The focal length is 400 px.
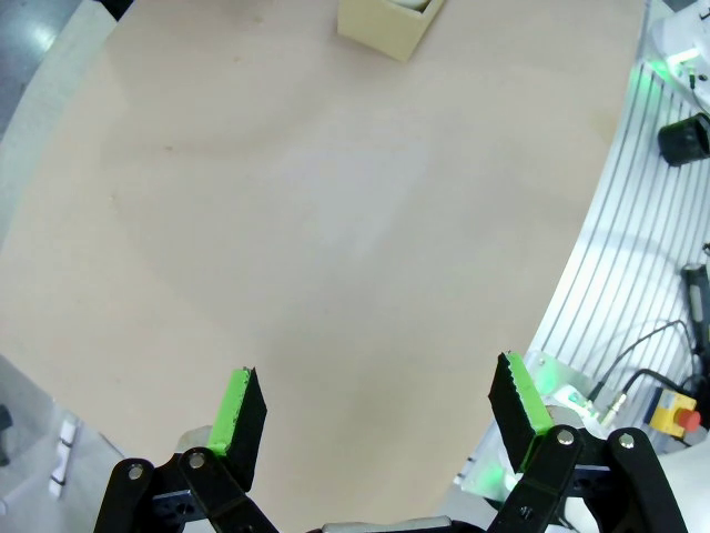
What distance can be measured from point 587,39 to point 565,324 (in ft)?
1.53

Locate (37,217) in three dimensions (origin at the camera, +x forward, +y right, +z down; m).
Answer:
(0.357, -0.348, -0.065)

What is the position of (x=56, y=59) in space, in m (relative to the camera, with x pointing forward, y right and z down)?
(1.127, -1.146, -0.853)

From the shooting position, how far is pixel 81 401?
35.1 centimetres

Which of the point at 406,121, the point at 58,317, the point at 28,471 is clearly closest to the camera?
the point at 58,317

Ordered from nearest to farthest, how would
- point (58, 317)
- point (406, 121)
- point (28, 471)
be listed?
1. point (58, 317)
2. point (406, 121)
3. point (28, 471)

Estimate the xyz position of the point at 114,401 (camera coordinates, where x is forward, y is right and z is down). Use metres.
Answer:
(0.359, -0.242, 0.132)

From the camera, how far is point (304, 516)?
1.256 feet

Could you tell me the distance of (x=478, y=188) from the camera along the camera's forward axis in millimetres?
443

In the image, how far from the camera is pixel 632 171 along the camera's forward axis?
501 millimetres

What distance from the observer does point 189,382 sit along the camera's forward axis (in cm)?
37.7

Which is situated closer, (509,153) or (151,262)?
(151,262)

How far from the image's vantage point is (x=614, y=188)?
0.49 m

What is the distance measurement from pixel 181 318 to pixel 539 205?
43.1 centimetres

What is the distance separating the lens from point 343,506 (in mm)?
391

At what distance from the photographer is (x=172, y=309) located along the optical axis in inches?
14.93

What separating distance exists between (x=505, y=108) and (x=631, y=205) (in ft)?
0.84

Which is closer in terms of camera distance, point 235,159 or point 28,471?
point 235,159

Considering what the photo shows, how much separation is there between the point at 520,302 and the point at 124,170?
46.9 centimetres

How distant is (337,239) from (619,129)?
0.49m

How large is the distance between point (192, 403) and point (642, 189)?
688 millimetres

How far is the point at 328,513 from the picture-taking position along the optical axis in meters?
0.39
